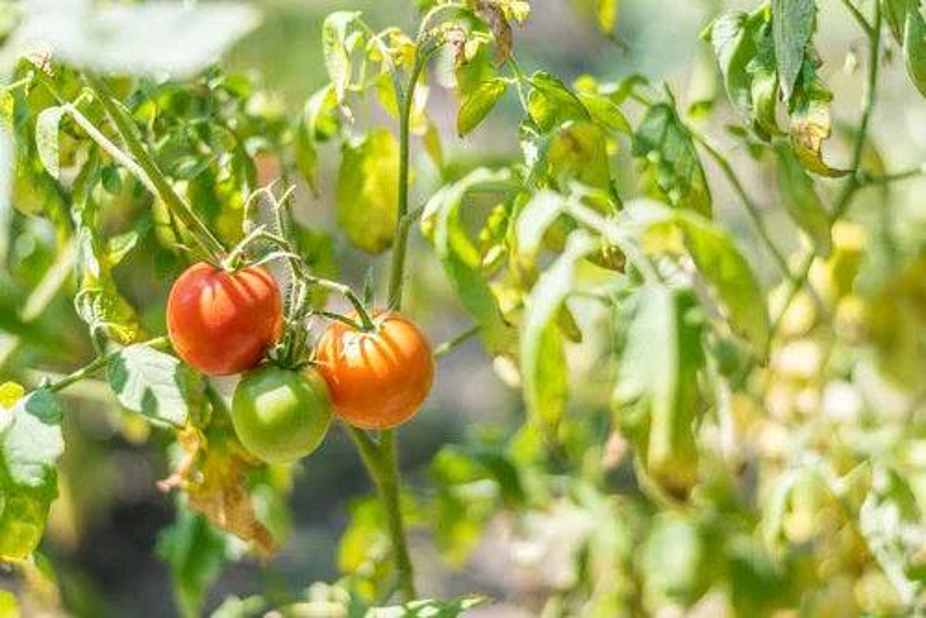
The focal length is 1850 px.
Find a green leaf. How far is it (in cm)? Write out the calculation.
Pixel: (549, 339)
Endpoints: (547, 441), (571, 234)
Size in pixels = √((571 - 547)² + (441 - 234)²) = 208 px
True size ≈ 9.1 cm
Distance = focal length × true size / size in pixels = 1850 × 9.1 / 208 = 80.9 cm
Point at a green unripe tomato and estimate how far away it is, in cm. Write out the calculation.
Pixel: (280, 413)
Endpoints: (232, 420), (330, 404)
Size in pixels = √((330 - 232)² + (420 - 404)²) = 99 px
True size ≈ 5.1 cm
Distance = focal length × true size / size in pixels = 1850 × 5.1 / 99 = 95.3 cm
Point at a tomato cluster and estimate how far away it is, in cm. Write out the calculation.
Pixel: (308, 393)
Endpoints: (167, 317), (421, 406)
Size in pixels = √((421 - 167)² + (406 - 317)²) = 269 px
True size ≈ 13.9 cm
Distance = focal length × true size / size in pixels = 1850 × 13.9 / 269 = 95.6 cm
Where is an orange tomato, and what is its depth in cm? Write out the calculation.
Pixel: (376, 370)
Endpoints: (317, 361), (432, 380)
Size in pixels = √((432 - 317)² + (380 - 361)²) = 117 px
True size ≈ 6.1 cm
Distance = focal length × true size / size in pixels = 1850 × 6.1 / 117 = 96.5 cm
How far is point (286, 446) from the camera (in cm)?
94.7
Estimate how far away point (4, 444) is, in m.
0.915
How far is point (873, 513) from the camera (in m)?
1.173
